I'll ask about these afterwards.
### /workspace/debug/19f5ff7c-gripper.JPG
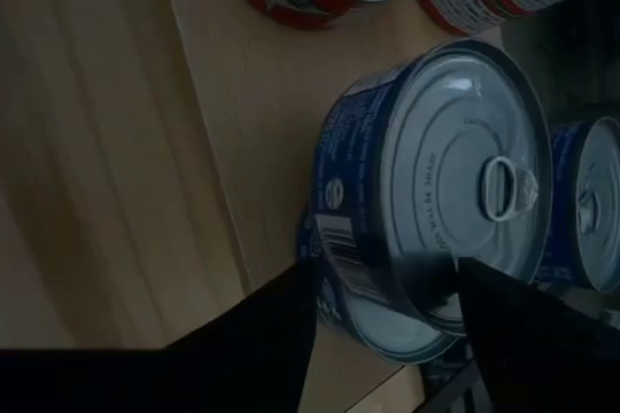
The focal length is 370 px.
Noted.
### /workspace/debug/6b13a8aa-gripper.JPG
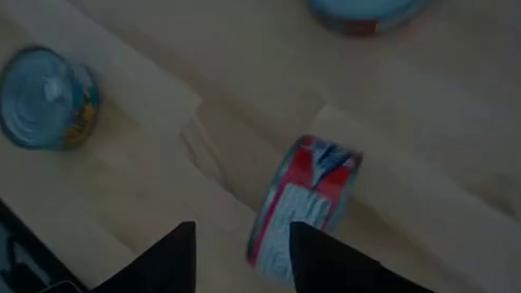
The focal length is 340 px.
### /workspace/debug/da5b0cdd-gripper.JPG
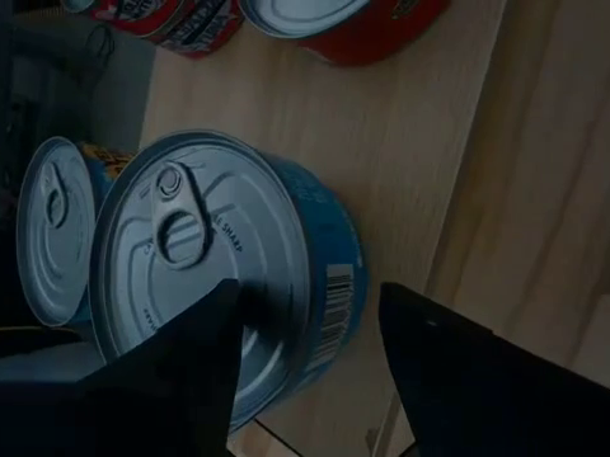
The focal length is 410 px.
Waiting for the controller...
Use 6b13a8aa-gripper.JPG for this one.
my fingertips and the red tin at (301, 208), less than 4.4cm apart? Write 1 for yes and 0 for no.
0

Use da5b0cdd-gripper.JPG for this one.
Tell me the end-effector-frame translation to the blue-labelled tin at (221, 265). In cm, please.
2.7cm left / 0.6cm up / 1.2cm forward

